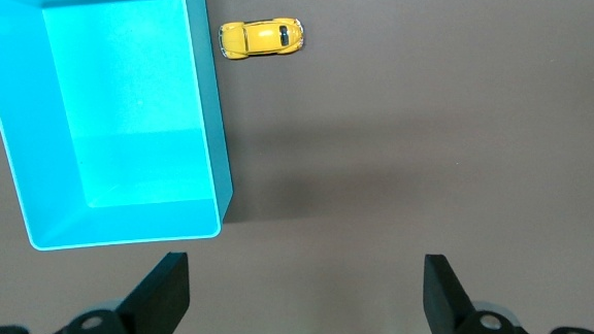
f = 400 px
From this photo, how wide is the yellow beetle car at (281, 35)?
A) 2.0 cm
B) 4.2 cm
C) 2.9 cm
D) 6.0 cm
B

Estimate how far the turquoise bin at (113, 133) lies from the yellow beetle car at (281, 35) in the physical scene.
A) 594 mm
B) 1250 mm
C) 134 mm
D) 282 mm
D

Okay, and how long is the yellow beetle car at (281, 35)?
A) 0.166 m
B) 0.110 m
B

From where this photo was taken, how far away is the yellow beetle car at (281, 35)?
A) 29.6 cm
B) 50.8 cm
B

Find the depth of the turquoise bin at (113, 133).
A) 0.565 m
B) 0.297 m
A

